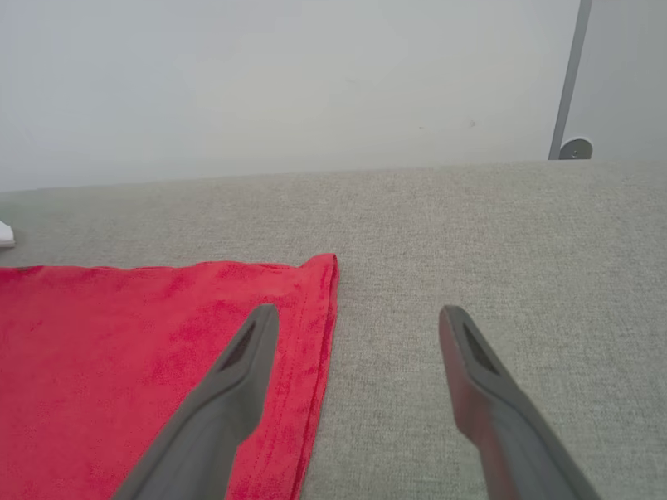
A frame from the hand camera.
The spot at 654,254 is at a depth of 23 centimetres.
The photo places the pale wall @ 239,72 at a depth of 51 centimetres.
Along the camera's viewing axis, the spot at 651,245 is 24 centimetres out.
The spot at 40,465 is farther from the camera than the spot at 194,486 by 12 centimetres.
Looking at the spot at 665,194 and the spot at 426,374, the one further back is the spot at 665,194.
The segment joining the pale wall @ 239,72 and the spot at 654,254 has a length of 47 centimetres.
